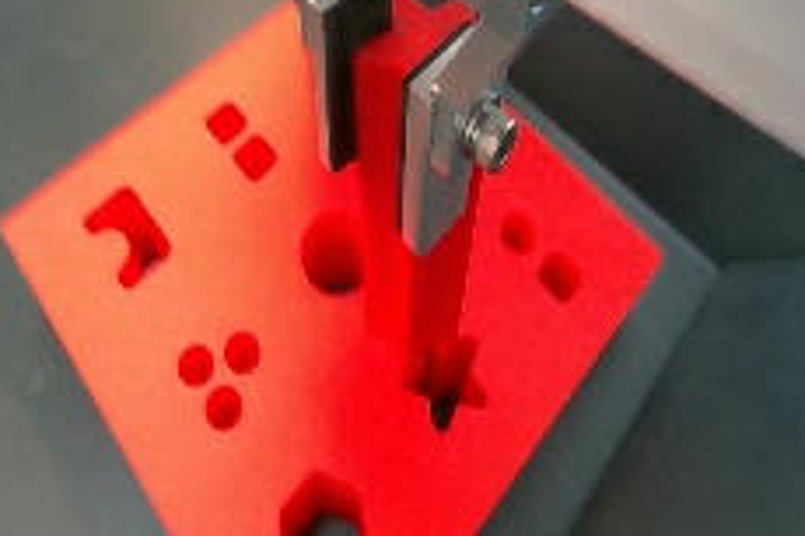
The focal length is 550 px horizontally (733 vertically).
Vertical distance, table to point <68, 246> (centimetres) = 5.1
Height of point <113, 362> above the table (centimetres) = 5.1
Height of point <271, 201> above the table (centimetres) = 5.1
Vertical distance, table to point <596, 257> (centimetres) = 5.1
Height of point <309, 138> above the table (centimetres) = 5.1
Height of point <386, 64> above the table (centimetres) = 17.7
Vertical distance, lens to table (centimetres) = 26.9
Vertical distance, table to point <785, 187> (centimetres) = 5.2
